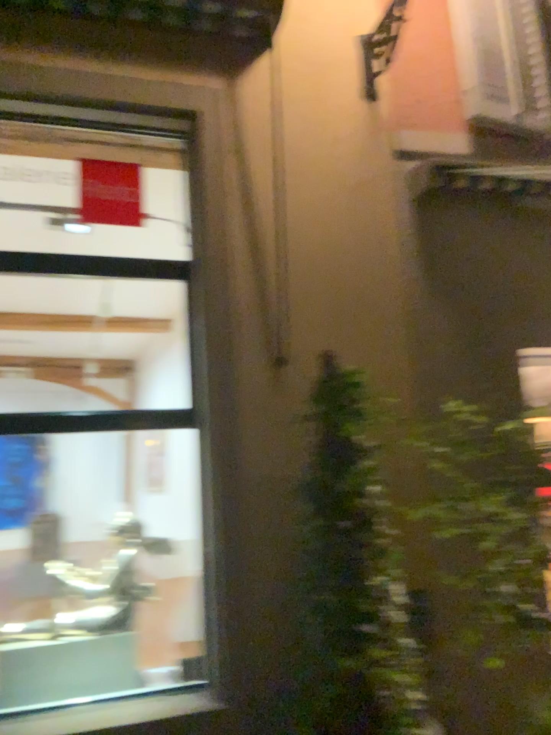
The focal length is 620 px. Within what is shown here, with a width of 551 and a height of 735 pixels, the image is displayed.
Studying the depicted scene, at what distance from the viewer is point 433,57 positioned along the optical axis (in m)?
3.91

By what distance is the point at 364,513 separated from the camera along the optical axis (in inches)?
113

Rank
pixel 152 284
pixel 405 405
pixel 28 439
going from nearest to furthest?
pixel 28 439 → pixel 152 284 → pixel 405 405

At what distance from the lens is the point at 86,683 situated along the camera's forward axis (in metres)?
3.09

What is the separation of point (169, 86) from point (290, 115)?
729 millimetres

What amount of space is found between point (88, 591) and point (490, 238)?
10.0 ft

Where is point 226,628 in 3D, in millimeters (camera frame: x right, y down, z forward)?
(-231, 1308, 3000)

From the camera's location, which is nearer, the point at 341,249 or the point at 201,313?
the point at 201,313

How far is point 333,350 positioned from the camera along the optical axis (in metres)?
3.41

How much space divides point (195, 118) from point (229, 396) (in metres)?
1.62

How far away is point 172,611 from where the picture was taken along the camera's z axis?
3236 mm

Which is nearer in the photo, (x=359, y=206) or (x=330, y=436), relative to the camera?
(x=330, y=436)

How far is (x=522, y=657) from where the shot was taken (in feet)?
10.5

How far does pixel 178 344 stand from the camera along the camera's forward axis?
325 cm

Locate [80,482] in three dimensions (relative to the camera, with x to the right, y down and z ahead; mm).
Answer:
(-977, 619, 3111)

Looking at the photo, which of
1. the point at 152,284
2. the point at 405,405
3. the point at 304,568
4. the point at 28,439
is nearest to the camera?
the point at 304,568

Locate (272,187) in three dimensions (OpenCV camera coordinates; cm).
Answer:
(-1, -99, 352)

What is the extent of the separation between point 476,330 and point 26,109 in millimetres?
2816

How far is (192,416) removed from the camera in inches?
127

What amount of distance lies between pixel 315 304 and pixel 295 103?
128cm

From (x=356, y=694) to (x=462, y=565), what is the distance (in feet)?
2.92

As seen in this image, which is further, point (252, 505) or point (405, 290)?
point (405, 290)

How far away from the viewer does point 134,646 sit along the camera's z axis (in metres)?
3.15
